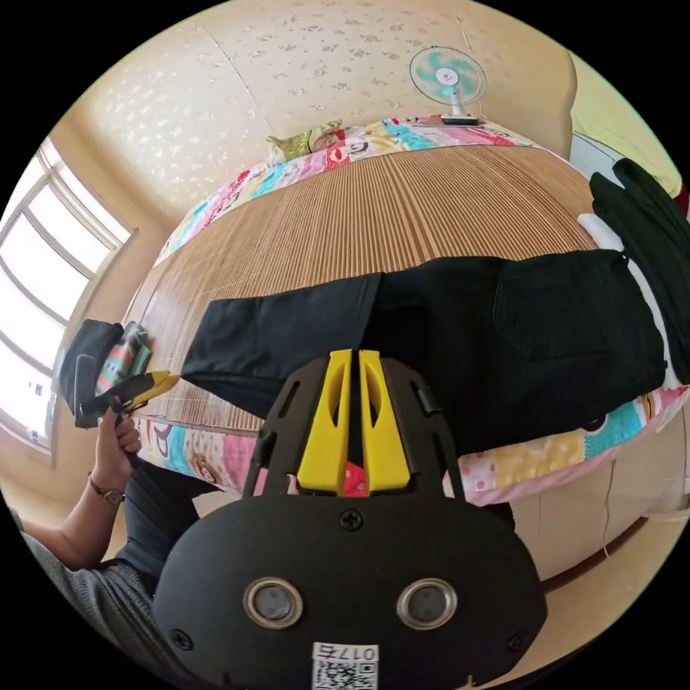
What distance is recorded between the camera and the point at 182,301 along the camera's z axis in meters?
0.48

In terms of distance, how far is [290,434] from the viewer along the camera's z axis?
2.81 inches

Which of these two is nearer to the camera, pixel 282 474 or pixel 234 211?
pixel 282 474

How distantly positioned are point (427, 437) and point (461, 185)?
50.0 cm

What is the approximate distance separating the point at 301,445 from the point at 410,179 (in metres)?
0.55

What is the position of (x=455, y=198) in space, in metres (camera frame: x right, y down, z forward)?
(0.206, -0.281, 0.314)

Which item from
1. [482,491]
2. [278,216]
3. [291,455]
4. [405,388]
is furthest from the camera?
[278,216]

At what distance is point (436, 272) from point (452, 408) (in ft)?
0.45

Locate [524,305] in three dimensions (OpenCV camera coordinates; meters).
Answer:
(0.182, -0.043, 0.166)

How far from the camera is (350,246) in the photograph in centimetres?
32.9

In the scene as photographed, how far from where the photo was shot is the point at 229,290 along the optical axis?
1.318 feet

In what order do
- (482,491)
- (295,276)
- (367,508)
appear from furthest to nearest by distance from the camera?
(295,276)
(482,491)
(367,508)

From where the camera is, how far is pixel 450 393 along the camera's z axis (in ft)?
0.53

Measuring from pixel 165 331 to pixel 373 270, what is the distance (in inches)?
21.63

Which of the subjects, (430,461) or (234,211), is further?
(234,211)

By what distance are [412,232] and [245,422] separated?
36.7 cm

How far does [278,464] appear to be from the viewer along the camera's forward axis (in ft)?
0.20

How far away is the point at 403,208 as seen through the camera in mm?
340

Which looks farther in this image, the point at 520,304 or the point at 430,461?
the point at 520,304

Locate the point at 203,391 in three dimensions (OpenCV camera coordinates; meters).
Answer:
(-0.234, 0.072, 0.297)

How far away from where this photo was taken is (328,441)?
6.9 centimetres

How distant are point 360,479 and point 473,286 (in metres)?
0.23

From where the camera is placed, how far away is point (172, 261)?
725mm
